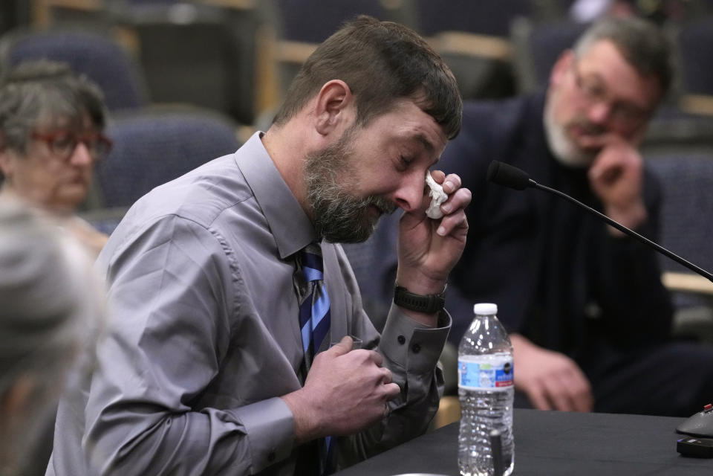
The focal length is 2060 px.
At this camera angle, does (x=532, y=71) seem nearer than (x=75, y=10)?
Yes

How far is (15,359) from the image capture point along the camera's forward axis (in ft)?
4.38

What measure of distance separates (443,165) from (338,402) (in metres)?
2.19

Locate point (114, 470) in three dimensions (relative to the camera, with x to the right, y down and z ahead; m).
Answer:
(-0.33, 0.32, 2.80)

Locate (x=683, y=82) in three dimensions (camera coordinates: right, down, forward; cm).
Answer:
(157, -75, 991)

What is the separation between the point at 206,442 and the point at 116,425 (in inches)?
5.2

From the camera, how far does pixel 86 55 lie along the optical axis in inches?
269

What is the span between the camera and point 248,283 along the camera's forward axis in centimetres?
307

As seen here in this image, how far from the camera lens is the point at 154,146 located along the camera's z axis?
5687 mm

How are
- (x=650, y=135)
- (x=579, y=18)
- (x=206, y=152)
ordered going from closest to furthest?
(x=206, y=152), (x=650, y=135), (x=579, y=18)

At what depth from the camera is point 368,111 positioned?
10.8ft

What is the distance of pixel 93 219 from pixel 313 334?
148 centimetres

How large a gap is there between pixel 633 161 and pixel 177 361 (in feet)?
8.79

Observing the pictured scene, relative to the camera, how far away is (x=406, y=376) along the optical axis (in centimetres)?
352

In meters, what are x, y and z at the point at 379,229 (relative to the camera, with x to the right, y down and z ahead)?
(0.06, -0.02, 5.06)

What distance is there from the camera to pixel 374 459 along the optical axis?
285 centimetres

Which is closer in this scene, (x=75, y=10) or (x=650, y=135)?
(x=650, y=135)

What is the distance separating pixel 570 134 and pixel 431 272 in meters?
1.81

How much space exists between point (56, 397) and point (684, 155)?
5.48 metres

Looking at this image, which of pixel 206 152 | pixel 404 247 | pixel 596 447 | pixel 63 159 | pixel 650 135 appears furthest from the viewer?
pixel 650 135

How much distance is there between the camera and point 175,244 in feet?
9.70

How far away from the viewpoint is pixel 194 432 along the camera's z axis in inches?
111
